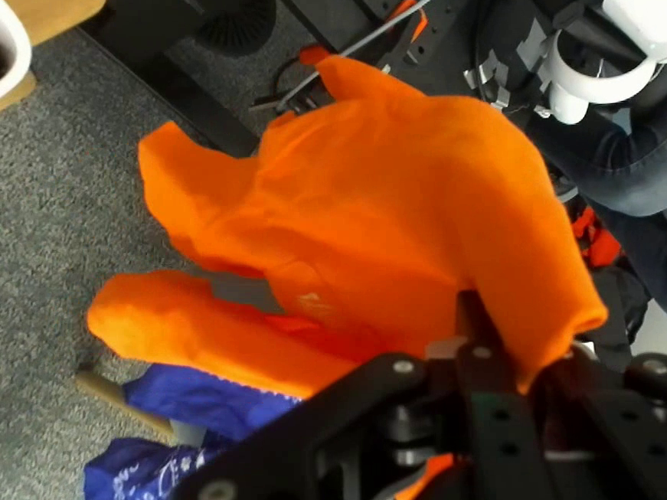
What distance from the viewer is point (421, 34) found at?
1.663 feet

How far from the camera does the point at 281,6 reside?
1.275 meters

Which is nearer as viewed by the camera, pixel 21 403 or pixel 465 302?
pixel 465 302

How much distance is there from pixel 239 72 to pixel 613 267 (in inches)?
51.90

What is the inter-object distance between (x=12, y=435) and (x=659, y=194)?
3.968ft

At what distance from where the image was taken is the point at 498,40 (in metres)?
0.569

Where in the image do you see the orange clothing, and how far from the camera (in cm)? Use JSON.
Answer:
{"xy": [370, 204], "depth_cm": 16.0}

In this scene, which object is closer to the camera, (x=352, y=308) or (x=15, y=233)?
(x=352, y=308)

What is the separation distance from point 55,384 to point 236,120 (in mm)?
619

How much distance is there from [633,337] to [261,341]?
1985 mm

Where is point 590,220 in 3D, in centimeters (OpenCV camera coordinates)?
(85.6, -9.7, 180.5)

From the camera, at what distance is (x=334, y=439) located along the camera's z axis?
0.100 m

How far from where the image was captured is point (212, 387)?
456 millimetres

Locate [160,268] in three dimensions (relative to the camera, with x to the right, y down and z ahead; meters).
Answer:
(-0.353, 0.038, 1.200)

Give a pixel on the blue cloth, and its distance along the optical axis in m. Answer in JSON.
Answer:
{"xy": [201, 393], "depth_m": 0.458}

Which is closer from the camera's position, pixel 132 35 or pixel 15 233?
pixel 132 35

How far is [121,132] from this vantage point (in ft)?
3.721

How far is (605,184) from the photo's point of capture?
884 millimetres

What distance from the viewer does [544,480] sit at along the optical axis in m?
0.077
